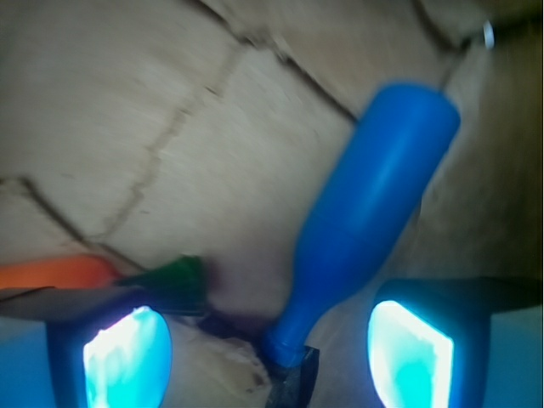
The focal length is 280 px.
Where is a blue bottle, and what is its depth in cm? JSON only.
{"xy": [367, 201], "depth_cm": 9.3}
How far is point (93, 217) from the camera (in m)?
0.110
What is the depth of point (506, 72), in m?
0.095
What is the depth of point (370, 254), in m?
0.096
